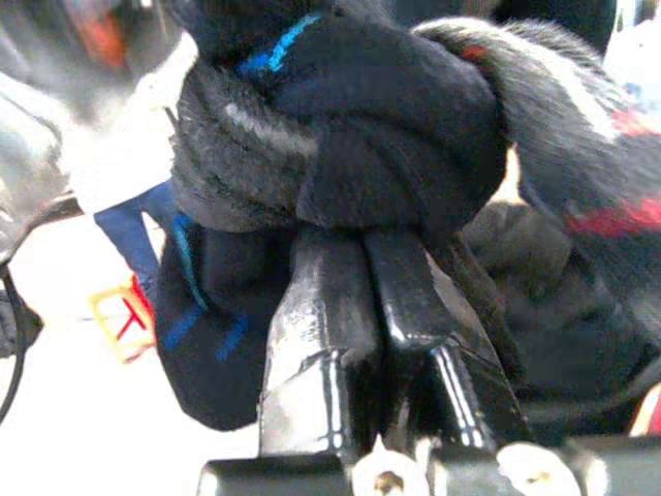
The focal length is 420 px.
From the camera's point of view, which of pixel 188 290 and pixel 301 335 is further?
pixel 188 290

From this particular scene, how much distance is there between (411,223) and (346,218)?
1.1 cm

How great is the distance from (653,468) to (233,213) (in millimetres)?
74

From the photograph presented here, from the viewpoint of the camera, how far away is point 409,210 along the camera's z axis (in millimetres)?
70

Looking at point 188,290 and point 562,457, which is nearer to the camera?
point 562,457

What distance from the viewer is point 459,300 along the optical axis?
0.210 ft

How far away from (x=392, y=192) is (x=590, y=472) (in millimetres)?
46

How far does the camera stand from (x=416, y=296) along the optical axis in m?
0.062

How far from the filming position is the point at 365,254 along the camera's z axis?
0.068m

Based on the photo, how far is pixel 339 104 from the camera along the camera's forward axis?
68mm

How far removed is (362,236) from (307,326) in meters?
0.019

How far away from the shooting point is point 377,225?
0.229 feet

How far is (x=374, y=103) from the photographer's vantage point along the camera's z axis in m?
0.068

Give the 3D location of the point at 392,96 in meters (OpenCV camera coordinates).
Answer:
(0.011, -0.024, 0.068)

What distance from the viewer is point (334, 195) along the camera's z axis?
0.233 ft

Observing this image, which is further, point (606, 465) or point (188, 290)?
point (188, 290)

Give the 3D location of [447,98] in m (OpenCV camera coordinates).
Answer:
(0.020, -0.024, 0.070)

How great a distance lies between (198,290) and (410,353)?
6.1 centimetres

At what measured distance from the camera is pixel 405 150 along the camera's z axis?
2.73 inches

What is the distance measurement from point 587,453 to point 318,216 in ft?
0.169

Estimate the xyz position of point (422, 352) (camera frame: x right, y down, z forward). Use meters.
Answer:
(0.013, 0.015, 0.057)
